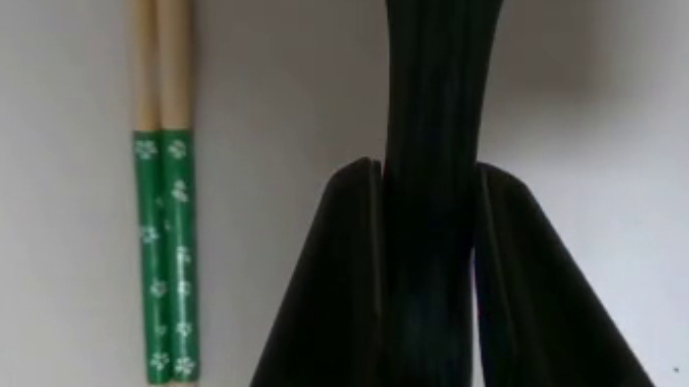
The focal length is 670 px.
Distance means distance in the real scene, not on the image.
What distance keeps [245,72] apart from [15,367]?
0.376 ft

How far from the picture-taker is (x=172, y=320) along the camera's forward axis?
0.18 metres

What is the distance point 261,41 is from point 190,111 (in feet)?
0.08

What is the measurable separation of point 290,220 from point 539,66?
76mm

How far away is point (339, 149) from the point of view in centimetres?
17.7

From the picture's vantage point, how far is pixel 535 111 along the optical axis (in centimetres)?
16.8

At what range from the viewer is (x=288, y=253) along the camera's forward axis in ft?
0.61

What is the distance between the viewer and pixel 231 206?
0.597 feet

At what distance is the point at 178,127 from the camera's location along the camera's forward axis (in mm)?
171

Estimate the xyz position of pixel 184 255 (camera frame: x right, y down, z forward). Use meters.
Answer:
(-0.042, 0.017, 0.178)

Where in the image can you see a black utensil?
(439, 3)

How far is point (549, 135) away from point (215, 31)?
0.09m

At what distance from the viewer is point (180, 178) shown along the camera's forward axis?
0.570 feet

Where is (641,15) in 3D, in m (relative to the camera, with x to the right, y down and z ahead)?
(0.072, -0.043, 0.159)

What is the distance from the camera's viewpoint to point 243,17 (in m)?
0.17
